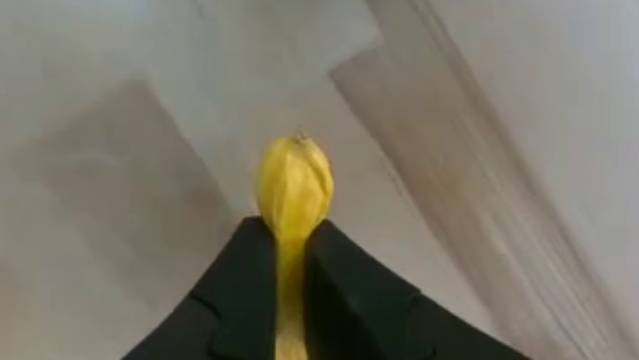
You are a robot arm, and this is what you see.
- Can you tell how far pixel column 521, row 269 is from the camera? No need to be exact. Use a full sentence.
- From where the picture was taken, pixel column 521, row 269 is about 6 in away.
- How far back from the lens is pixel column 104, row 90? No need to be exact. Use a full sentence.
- Seen from the camera, pixel column 104, row 90 lies at a depth of 4 in.
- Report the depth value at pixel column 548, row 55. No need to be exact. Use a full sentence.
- Judging by eye, pixel column 548, row 55 is 5 in from the camera.
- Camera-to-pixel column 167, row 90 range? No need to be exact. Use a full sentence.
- The depth of pixel column 167, row 90 is 4 in.
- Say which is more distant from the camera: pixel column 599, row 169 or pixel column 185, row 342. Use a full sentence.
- Between pixel column 599, row 169 and pixel column 185, row 342, the one lying at greater depth is pixel column 599, row 169.
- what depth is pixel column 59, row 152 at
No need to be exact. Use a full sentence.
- In camera coordinates, pixel column 59, row 152 has a depth of 4 in.
